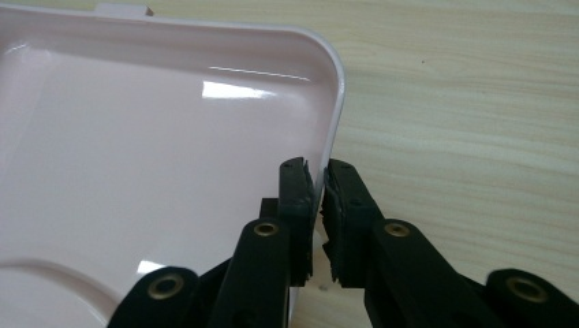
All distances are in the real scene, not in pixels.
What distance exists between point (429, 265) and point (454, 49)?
22.3 centimetres

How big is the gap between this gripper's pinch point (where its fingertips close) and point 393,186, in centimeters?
12.1

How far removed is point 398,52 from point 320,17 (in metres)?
0.075

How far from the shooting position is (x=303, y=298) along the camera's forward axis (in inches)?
8.22

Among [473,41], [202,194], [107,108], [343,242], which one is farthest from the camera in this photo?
[473,41]

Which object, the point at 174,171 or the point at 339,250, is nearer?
the point at 339,250

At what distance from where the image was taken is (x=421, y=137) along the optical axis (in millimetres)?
217

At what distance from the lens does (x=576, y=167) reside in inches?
7.56

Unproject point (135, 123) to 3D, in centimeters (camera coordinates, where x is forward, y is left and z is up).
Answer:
(19.6, 10.1, 2.6)

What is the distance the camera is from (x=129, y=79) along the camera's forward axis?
0.650 feet

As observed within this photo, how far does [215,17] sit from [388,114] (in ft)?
0.612

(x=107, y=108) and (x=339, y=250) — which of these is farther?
(x=107, y=108)

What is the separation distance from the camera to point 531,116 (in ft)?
0.671

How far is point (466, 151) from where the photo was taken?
209 millimetres

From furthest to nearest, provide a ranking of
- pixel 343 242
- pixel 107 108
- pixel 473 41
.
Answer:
pixel 473 41, pixel 107 108, pixel 343 242

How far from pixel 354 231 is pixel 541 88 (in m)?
0.219

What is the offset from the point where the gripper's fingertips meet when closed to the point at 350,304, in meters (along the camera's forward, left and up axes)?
(0.090, -0.033, -0.089)

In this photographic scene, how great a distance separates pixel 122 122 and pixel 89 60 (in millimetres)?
52

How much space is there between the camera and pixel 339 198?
0.083m

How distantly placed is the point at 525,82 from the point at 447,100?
53mm

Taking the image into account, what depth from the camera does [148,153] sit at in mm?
192

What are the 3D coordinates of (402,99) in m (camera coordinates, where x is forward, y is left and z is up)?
(0.227, -0.087, 0.049)

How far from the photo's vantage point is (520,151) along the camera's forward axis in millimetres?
201

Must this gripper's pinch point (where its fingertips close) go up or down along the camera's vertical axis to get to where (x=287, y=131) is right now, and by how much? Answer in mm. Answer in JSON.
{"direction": "up", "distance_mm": 25}

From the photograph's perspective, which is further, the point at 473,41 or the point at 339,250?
the point at 473,41

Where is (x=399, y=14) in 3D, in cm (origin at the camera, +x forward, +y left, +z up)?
(24.3, -9.1, 12.3)

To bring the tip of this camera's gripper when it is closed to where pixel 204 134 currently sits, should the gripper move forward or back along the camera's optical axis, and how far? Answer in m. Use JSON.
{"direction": "forward", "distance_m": 0.072}
